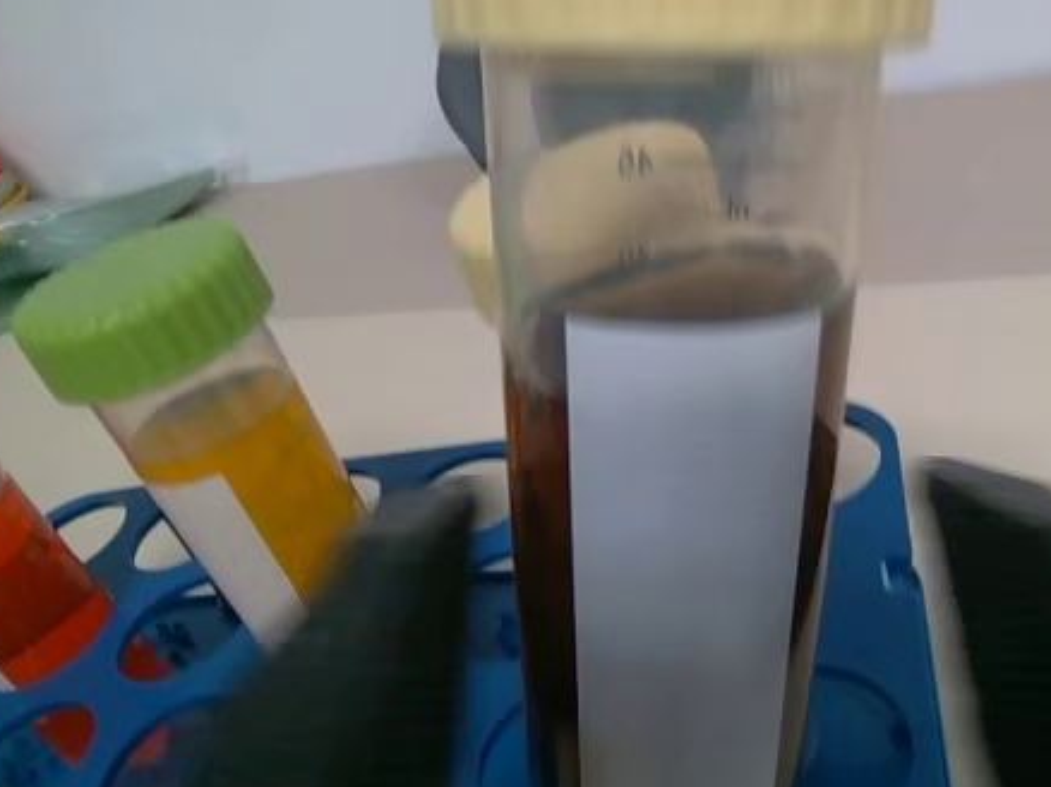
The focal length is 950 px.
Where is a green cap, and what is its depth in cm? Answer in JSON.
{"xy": [161, 301], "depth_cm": 13.2}
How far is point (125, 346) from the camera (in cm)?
13.2
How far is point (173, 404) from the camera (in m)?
0.139
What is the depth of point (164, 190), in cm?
64.4
